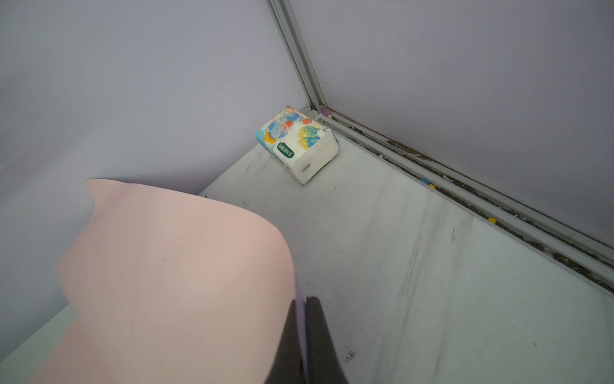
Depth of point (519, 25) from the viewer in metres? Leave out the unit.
0.167
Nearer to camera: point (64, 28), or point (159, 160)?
point (64, 28)
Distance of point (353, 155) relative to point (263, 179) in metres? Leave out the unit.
0.175
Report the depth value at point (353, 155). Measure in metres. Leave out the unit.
0.361
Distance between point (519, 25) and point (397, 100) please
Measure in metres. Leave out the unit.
0.162
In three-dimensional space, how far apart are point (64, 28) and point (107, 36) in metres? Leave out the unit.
0.045
